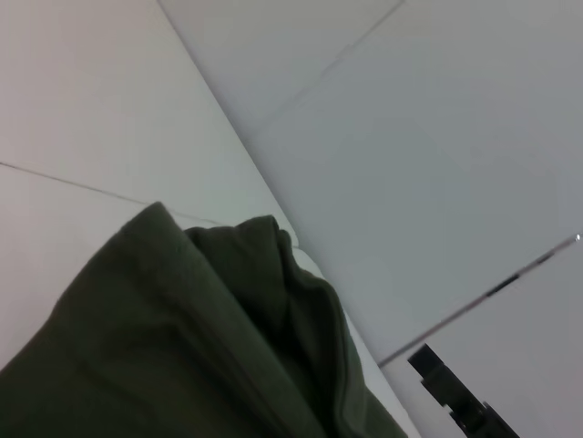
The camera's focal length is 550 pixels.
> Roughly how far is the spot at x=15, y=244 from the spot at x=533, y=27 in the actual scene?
64.1 centimeters.
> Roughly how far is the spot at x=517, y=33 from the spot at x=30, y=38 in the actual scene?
55.8 centimeters.
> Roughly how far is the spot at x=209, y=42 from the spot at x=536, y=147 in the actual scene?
53.5 centimeters.
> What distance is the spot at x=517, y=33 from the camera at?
69.8 centimeters.
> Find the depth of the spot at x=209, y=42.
91.9 centimeters.
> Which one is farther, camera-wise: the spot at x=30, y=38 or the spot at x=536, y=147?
The spot at x=536, y=147.
